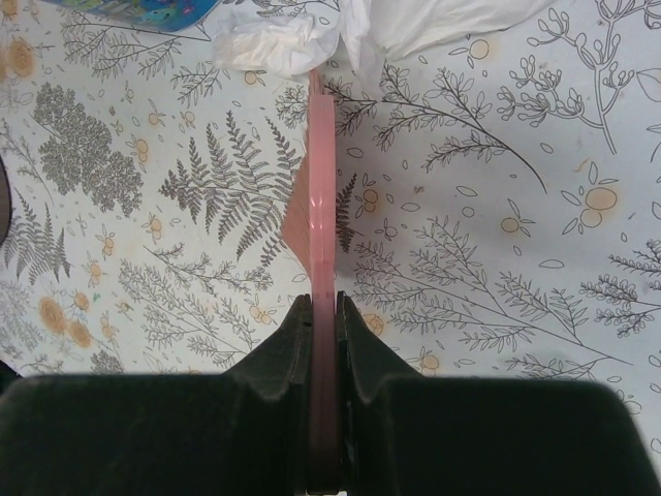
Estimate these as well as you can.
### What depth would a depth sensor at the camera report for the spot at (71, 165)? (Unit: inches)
13.3

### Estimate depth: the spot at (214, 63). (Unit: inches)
10.0

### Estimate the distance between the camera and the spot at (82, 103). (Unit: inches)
12.4

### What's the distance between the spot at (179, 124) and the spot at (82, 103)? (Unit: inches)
3.9

